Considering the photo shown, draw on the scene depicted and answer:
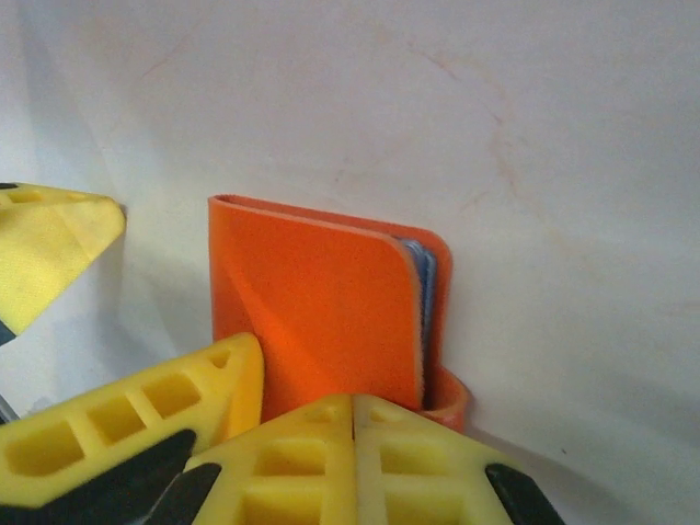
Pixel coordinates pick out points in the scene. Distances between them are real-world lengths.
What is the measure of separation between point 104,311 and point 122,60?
113 millimetres

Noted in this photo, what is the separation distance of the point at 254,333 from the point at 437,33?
8.4 cm

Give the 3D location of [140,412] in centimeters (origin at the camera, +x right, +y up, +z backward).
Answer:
(-4.2, -3.0, -8.5)

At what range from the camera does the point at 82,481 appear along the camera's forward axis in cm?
7.1

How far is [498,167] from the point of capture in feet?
0.269

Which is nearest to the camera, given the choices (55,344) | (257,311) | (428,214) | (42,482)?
(42,482)

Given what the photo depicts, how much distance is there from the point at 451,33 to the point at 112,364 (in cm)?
20.7

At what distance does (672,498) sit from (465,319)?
0.046 meters

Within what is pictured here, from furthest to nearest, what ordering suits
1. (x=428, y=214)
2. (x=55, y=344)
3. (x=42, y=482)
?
(x=55, y=344) → (x=428, y=214) → (x=42, y=482)

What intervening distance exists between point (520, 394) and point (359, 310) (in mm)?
37

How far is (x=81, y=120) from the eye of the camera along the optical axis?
18.2 cm

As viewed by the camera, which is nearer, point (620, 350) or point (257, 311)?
point (620, 350)

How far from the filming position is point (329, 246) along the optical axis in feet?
0.315

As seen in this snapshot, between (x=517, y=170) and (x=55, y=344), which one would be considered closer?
(x=517, y=170)

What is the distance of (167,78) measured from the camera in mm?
140

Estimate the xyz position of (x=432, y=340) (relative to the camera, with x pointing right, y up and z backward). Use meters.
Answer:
(0.018, -0.017, -0.096)

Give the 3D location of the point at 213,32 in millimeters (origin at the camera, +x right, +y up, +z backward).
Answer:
(-40, 66, -123)

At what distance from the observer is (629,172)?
70 mm

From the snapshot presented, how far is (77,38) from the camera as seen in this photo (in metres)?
0.172

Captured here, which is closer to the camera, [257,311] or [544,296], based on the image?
[544,296]

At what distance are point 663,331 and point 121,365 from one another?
0.210 meters

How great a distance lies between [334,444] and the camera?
70 mm

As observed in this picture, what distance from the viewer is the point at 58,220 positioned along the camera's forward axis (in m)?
0.157
